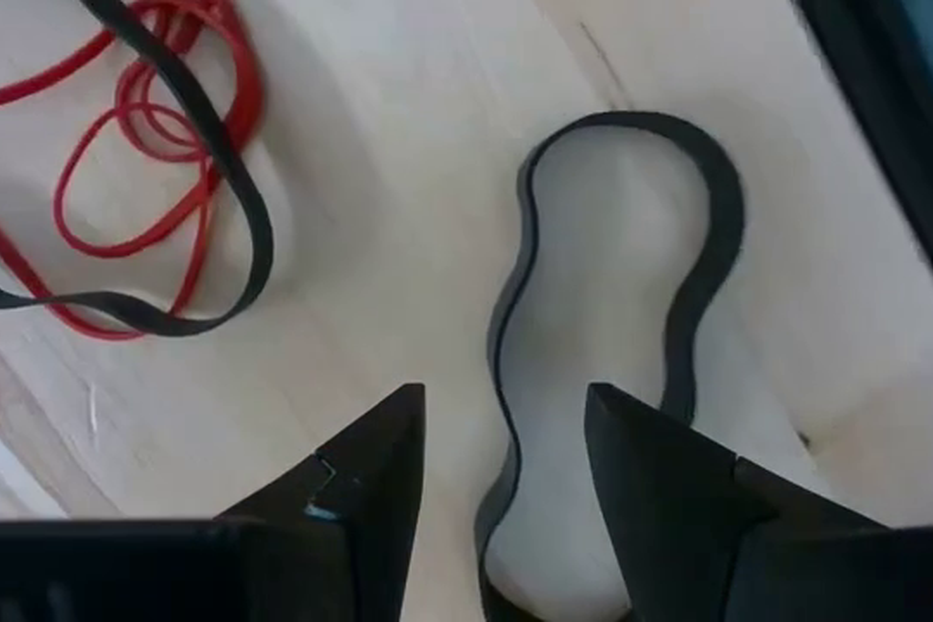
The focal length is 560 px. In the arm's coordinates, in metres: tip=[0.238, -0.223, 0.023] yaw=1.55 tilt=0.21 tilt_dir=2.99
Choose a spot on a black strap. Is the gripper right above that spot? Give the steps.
Black strap: at (716, 260)
Going straight down, the gripper lands at: (501, 369)
Gap right in the picture ≈ 0.054 m
Gap up in the picture ≈ 0.027 m
Picture right, in the arm's axes = (cos(yaw), sin(yaw)) = (cos(1.55), sin(1.55)) = (0.021, 1.000)
Picture up, in the arm's axes = (-sin(yaw), cos(yaw)) = (-1.000, 0.021)
Move = gap right · picture right + gap up · picture up = 0.054 · (0.021, 1.000) + 0.027 · (-1.000, 0.021) = (-0.026, 0.055) m
Goal = tip + move = (0.238, -0.223) + (-0.026, 0.055) = (0.212, -0.168) m
Distance to move = √((-0.026)² + 0.055²) = 0.061 m
Lined up (within 0.02 m)? 0.061 ≥ 0.02, so no
